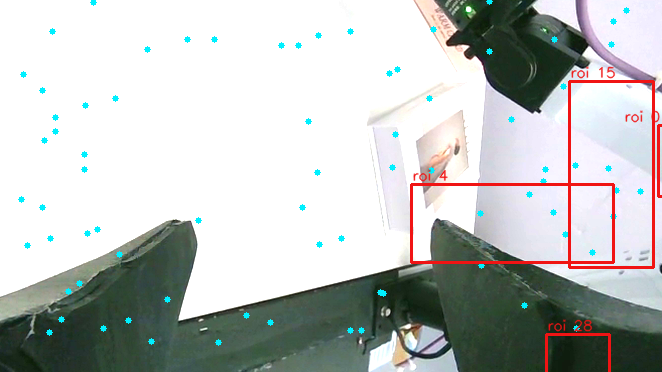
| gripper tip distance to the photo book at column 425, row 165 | 43.5 cm |
